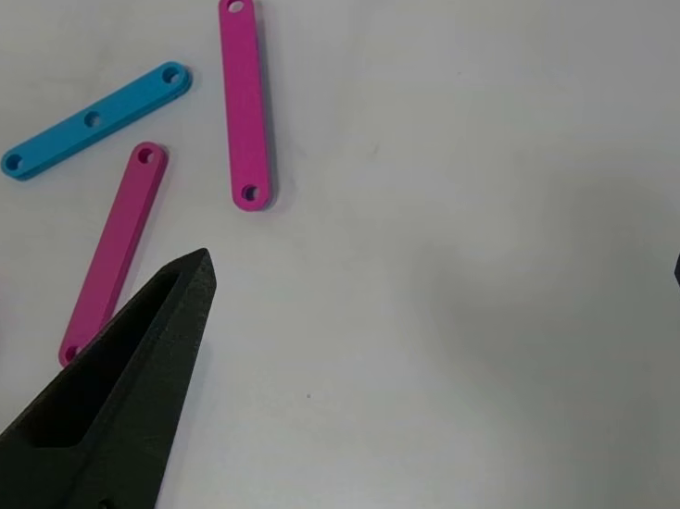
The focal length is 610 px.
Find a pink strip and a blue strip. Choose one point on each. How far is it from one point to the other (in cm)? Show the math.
Pink strip: pixel (236, 7), depth ≈ 34.3 cm
Blue strip: pixel (167, 81), depth ≈ 34.1 cm
Gap across the image ≈ 5.8 cm
Depth gap = 34.3 - 34.1 = 0.2 cm
Total distance = √(gap across the image² + depth gap²) = √(5.8² + 0.2²) = 5.8 cm
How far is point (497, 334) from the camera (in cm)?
29.6
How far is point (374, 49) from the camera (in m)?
0.335
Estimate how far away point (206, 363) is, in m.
0.309
